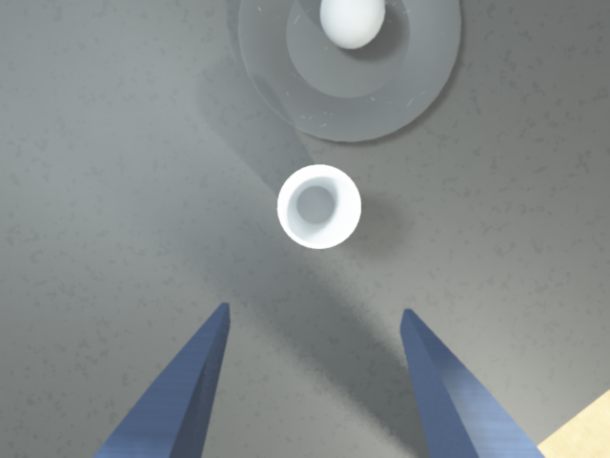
From the lens, the cup at pixel (318, 206) is about 0.410 m away.
In terms of distance to the camera, between the ball at pixel (352, 21) and pixel (358, 246) the larger belongs to pixel (358, 246).
The range from the camera to the plate at pixel (349, 78) is 0.397 m.
The picture puts pixel (15, 106) at a depth of 0.403 m.
The distance from the camera to pixel (31, 174) is 0.410 m.
In camera coordinates, pixel (195, 237) has a depth of 0.417 m.
Measured point to point, the cup at pixel (318, 206) and the ball at pixel (352, 21) are 0.193 m apart.
